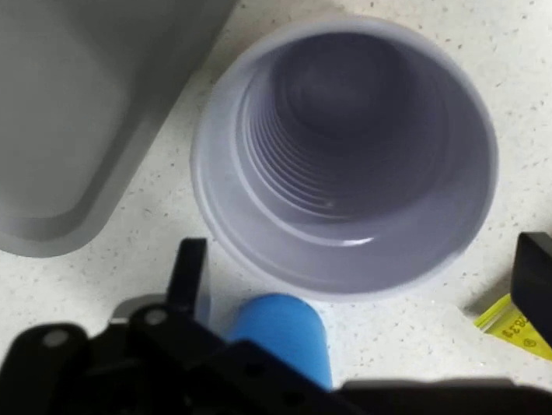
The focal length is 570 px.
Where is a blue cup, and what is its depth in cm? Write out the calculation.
Pixel: (288, 333)
Opposite edges: (240, 307), (327, 352)
Span in the image = √((327 − 240)² + (352 − 307)²) = 98 px
Actual span ≈ 5.7 cm
Depth = focal length × actual span ÷ span in the image = 570 × 5.7 ÷ 98 = 33.2 cm
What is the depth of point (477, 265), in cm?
31.7
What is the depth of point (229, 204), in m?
0.197
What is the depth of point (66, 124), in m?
0.319
